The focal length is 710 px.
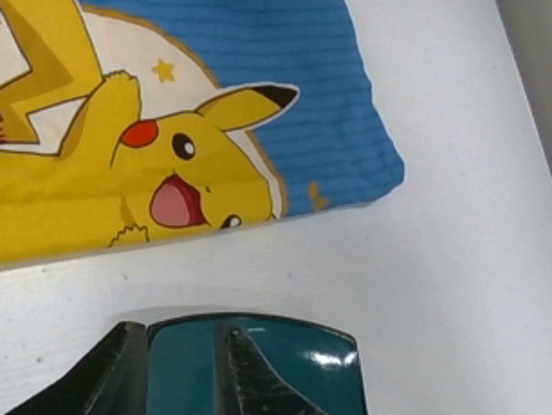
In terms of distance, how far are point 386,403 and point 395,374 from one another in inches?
1.02

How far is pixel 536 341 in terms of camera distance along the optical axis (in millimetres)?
693

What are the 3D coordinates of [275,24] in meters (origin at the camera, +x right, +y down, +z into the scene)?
(-0.002, -0.139, 0.554)

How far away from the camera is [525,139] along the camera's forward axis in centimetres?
80.6

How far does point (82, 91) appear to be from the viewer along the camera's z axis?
1.365 feet

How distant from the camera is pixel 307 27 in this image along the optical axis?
572 mm

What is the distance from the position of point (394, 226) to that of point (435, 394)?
0.138m

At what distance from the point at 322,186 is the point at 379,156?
76 millimetres

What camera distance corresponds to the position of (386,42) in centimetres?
66.9

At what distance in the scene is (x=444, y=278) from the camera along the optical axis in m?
0.619

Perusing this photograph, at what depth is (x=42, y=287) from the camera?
36.4 cm

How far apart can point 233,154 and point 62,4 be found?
14.6cm

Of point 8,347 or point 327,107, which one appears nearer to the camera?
point 8,347

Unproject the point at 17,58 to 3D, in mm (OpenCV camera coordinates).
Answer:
(-147, -84, 393)

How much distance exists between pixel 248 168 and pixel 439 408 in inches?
9.78

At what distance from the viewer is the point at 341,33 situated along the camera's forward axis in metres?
0.594

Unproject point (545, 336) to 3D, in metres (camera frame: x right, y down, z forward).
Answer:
(0.261, 0.127, 0.707)

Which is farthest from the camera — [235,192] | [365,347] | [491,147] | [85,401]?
[491,147]

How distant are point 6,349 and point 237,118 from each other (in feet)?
0.771

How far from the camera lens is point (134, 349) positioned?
129 millimetres

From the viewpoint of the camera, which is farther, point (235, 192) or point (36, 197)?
point (235, 192)

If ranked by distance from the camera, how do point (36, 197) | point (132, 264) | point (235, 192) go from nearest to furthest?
point (36, 197) < point (132, 264) < point (235, 192)

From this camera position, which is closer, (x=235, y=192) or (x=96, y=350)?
(x=96, y=350)
